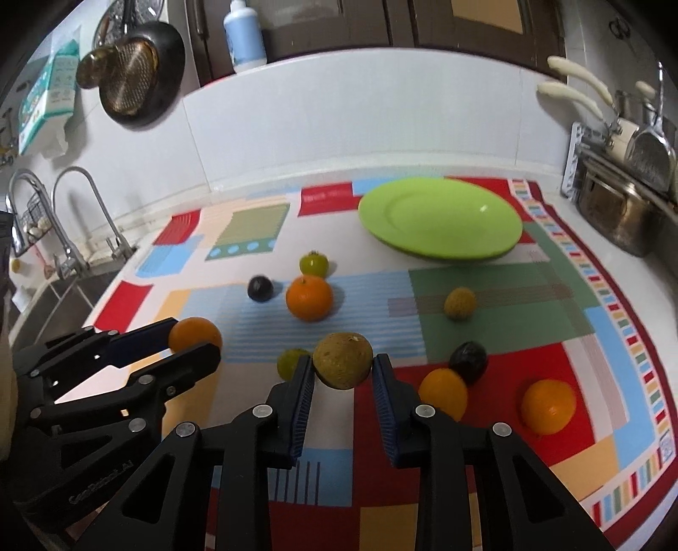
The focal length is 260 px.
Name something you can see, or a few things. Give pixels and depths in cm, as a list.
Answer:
- green plate (441, 218): 31.8 cm
- dark plum (259, 288): 24.0 cm
- bright patchwork cloth (487, 305): 21.3 cm
- little green fruit (314, 264): 25.3 cm
- small yellow-brown fruit (460, 303): 19.6 cm

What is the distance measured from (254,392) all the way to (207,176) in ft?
1.393

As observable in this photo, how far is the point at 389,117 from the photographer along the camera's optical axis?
34.4cm

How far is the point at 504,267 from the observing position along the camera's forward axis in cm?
24.6

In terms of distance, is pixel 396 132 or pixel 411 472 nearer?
pixel 411 472

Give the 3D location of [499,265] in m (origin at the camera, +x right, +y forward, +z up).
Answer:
(0.172, 0.248, 0.028)

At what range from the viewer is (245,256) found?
320 millimetres

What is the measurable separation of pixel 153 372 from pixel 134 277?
347 mm

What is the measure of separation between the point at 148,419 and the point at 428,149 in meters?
0.474

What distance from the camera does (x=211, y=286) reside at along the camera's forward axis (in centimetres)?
28.5

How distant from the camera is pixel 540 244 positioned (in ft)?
0.874

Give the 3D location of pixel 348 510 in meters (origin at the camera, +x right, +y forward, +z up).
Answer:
(0.004, 0.115, -0.130)

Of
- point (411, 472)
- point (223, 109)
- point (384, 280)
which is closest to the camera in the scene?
point (411, 472)

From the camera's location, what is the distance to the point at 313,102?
0.331m

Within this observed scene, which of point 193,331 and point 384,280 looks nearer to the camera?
point 193,331

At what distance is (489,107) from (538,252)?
266 millimetres

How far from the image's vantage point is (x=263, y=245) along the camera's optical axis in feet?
1.092

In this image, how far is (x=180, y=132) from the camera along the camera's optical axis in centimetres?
34.5
